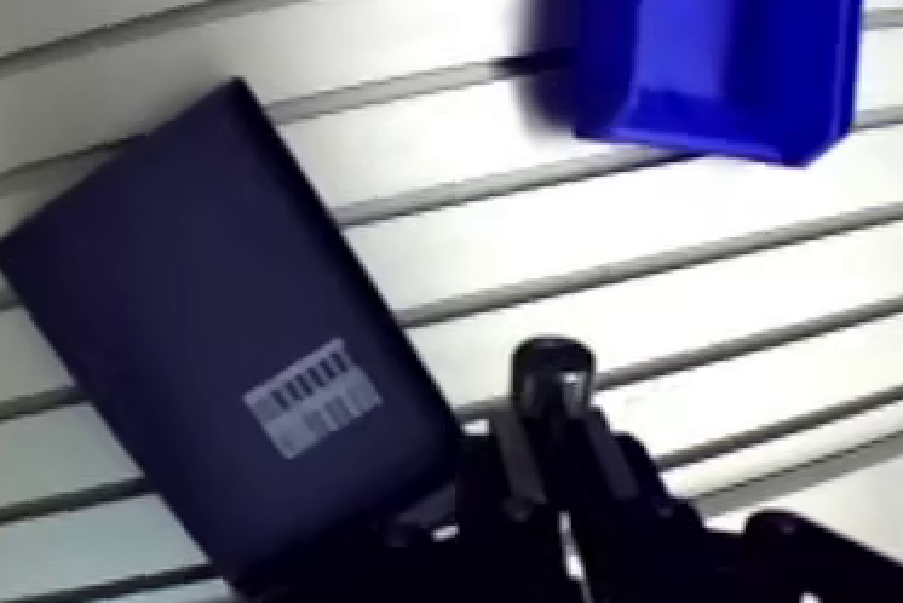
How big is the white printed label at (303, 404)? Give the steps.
Real size ~ 4.9 cm
Edges: (265, 429), (359, 370)
Size in the image = sqrt((359 - 265)**2 + (429 - 370)**2) = 111 px
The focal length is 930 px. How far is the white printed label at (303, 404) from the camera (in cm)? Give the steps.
Depth = focal length * real size / size in the image = 930 * 4.9 / 111 = 41.1 cm
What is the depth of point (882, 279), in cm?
43.4
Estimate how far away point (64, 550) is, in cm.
42.1
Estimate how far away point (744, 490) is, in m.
0.451
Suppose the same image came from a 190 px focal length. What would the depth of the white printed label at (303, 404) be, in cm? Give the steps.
Depth = focal length * real size / size in the image = 190 * 4.9 / 111 = 8.4 cm
